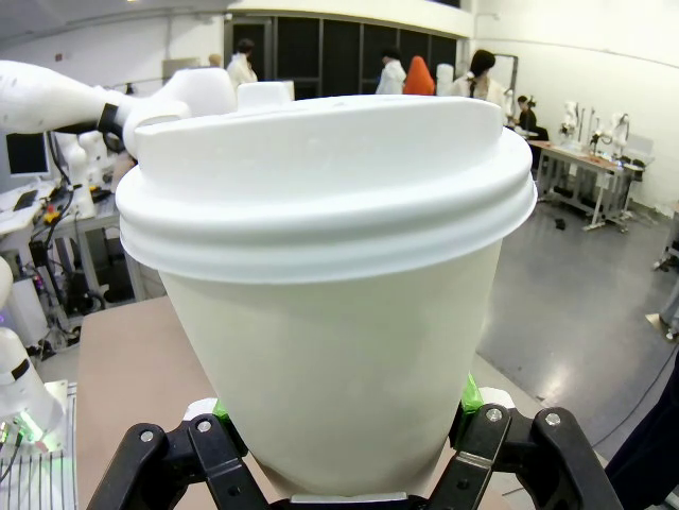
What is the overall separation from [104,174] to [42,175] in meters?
0.506

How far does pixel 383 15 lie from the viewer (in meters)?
5.841

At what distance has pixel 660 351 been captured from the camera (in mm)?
2047

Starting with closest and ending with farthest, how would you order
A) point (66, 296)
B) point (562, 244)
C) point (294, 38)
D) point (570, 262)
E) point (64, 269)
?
point (66, 296) < point (64, 269) < point (570, 262) < point (562, 244) < point (294, 38)

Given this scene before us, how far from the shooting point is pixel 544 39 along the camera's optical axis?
4.973 metres

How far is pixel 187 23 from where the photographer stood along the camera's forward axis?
497.1 cm

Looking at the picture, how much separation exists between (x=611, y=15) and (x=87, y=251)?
6.804m

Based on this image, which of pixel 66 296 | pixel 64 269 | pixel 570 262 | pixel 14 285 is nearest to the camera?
pixel 14 285

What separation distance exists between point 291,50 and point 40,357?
5751mm

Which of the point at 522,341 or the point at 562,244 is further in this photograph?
the point at 562,244

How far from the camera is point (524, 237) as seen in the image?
3774 mm

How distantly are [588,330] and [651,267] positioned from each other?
1880mm

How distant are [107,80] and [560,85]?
7.085 metres

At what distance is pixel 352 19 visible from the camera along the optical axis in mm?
5776

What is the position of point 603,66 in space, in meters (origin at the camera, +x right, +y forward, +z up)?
(3.932, 4.230, 2.935)

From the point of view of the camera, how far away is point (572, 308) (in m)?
2.590

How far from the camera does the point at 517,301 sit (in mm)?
2709

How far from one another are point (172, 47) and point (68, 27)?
5.827 feet

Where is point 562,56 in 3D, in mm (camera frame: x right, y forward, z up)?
(3564, 4781, 3290)

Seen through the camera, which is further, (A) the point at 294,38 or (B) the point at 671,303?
(A) the point at 294,38

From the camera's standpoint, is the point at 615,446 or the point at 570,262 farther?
the point at 570,262

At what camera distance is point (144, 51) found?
4818 mm

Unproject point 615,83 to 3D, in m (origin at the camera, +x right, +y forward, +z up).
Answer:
(4.040, 4.140, 2.630)
